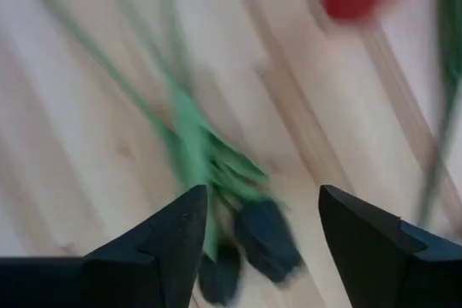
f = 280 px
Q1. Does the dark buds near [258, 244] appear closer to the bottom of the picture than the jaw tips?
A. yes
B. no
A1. A

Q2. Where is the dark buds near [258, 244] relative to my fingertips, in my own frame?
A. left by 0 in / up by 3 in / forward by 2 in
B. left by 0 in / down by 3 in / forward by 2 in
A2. B

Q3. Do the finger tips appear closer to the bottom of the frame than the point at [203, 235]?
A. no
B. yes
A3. A

